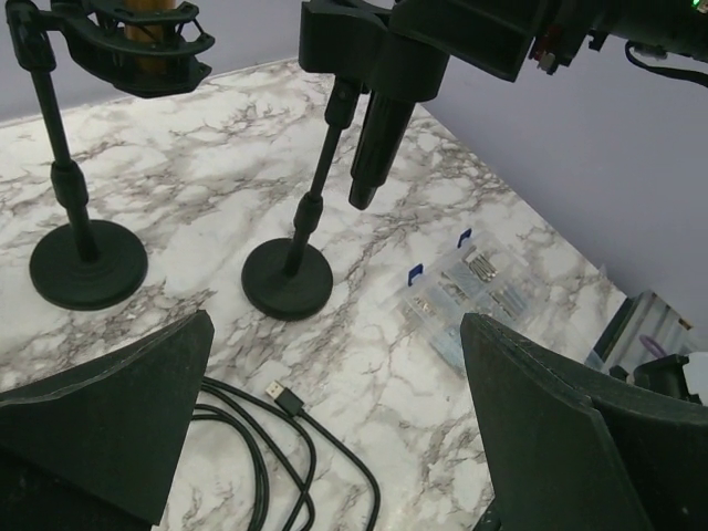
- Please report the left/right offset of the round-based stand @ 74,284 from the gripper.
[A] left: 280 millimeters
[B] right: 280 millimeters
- A
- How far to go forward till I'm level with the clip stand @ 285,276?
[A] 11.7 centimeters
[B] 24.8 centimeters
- B
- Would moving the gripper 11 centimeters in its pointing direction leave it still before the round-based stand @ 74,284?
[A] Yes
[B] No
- A
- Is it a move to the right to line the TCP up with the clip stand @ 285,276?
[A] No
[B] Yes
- A
